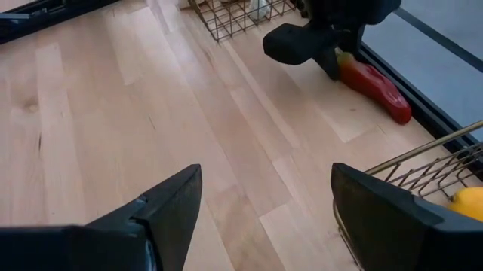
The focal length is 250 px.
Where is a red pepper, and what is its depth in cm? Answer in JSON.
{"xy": [361, 76], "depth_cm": 32.6}
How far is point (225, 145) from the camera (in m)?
0.326
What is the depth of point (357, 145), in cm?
30.6
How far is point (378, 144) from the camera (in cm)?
30.3
